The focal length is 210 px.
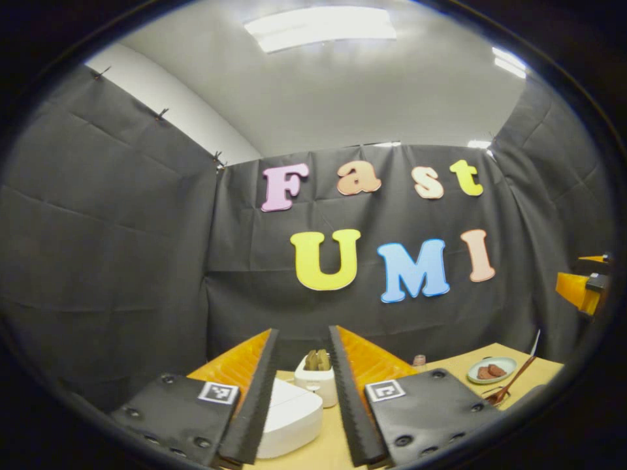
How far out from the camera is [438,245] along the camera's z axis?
0.954 m

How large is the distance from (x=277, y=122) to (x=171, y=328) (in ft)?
9.990

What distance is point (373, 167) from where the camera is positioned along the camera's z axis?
1182mm

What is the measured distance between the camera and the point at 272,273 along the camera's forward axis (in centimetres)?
104.4

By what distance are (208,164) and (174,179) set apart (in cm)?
40.6

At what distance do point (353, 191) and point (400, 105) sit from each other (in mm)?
2018

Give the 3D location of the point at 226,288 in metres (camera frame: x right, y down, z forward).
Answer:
(-0.479, 0.338, 1.042)

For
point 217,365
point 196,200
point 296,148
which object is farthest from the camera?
point 296,148

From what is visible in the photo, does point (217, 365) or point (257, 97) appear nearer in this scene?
point (217, 365)

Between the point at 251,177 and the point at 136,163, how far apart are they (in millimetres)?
792

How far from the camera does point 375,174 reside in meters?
1.166

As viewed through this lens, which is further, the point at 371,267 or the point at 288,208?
the point at 288,208

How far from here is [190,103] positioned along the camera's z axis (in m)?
1.800

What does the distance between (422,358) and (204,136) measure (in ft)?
9.636

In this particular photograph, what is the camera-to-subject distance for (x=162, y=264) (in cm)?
82.5

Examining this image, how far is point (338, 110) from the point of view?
2.296 m

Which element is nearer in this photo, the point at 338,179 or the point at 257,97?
the point at 338,179

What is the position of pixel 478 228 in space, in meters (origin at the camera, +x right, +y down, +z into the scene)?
(0.922, -0.044, 0.894)

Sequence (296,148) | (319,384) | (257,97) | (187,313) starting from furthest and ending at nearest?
(296,148), (257,97), (187,313), (319,384)

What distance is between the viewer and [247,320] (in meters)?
0.959

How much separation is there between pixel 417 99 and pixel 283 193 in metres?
2.279

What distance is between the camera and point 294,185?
1.247 metres

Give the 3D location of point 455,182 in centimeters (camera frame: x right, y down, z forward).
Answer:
(87.1, -36.5, 102.0)
